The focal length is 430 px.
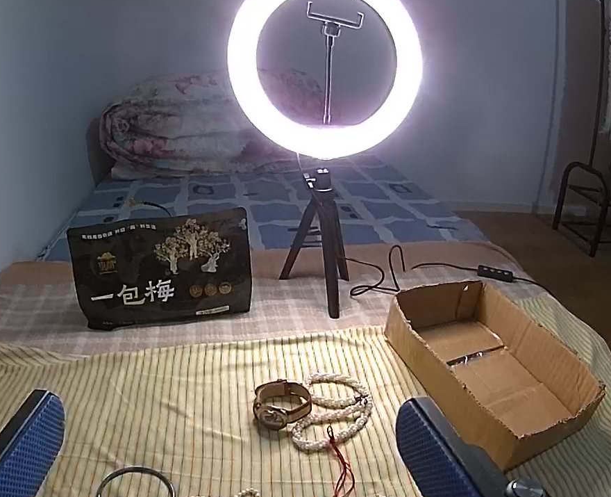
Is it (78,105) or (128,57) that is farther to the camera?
(128,57)

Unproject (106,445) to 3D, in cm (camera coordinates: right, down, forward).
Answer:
(-18.7, 19.2, 35.1)

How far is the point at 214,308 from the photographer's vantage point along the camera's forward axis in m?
0.57

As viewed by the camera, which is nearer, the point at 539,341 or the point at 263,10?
the point at 263,10

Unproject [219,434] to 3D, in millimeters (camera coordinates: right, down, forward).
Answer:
(-80, 182, 387)

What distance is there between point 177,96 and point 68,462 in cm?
110.1

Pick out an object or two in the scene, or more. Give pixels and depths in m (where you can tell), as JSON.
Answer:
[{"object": "red cord", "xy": [341, 486]}, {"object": "black printed bag", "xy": [162, 274], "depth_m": 0.536}, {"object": "long white bead necklace", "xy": [335, 410]}, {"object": "tripod", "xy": [325, 228], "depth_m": 0.605}, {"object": "gold watch", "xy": [279, 403], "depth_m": 0.437}, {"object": "folded quilt", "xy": [182, 125], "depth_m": 1.220}]

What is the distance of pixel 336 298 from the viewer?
617 mm

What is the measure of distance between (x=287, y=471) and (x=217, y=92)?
1.12 meters

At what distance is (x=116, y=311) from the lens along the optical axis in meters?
0.52

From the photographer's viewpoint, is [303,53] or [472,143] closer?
[303,53]

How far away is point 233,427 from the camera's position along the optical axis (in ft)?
1.31

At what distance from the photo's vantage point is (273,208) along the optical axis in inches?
41.59

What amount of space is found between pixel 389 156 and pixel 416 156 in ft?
0.47

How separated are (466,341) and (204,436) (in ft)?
1.18

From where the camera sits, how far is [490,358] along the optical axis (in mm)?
515

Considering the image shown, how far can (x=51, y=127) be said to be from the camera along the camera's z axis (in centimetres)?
86.2

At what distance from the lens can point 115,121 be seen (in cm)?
114.4
